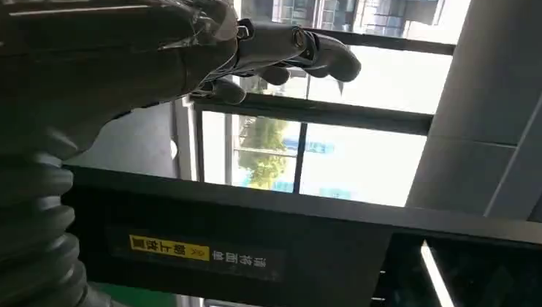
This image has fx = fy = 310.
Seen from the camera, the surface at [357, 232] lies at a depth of 30 cm.
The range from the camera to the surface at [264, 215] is 32 cm.
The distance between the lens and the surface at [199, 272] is 36 cm.
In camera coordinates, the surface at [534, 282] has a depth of 30 cm.
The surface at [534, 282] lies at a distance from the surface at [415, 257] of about 12 cm.
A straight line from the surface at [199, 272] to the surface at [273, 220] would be 12 cm long.
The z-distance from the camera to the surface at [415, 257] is 30 cm.
